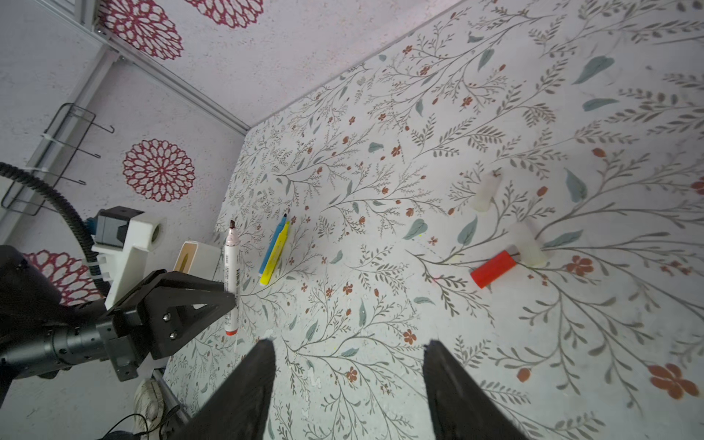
Is the gripper more to the left than the red cap located at (497, 266) is?
(a) No
(b) Yes
b
left shift needed to align gripper with the yellow pen located at (277, 249)?
(a) Yes
(b) No
a
By how much, and which way, is the blue pen located at (279, 228) off to the side of the gripper?
(a) 13.3 cm to the left
(b) 13.3 cm to the right
a
Distance from the jaw tips to the red cap located at (497, 266) along the approach axis?
(a) 25.2 cm
(b) 5.5 cm
(c) 2.5 cm
(d) 11.7 cm
d
What distance along the pointing axis separates the jaws from the yellow pen located at (277, 249)?
(a) 32.9 cm
(b) 15.3 cm
a
How far forward must the end effector still travel before its fingertips come level with the blue pen located at (279, 228)?
(a) 25.1 cm
(b) 36.1 cm
b
